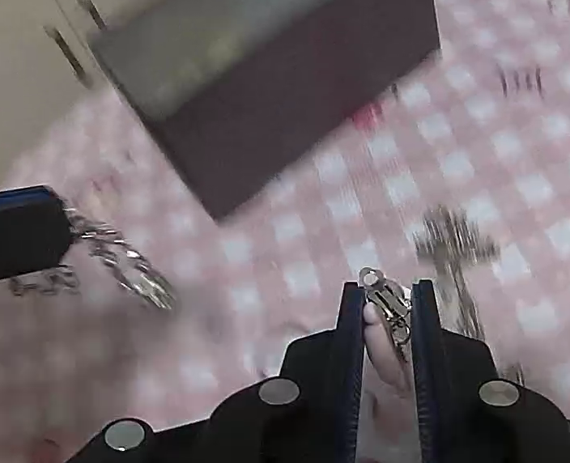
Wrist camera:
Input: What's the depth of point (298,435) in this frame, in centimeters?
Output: around 7.8 cm
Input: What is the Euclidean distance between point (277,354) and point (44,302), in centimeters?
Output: around 13.0 cm
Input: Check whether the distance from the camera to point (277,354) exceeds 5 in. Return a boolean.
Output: true
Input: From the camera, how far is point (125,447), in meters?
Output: around 0.073 m
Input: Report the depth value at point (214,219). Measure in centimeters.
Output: around 21.7 cm
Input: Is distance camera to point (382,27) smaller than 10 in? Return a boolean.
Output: true
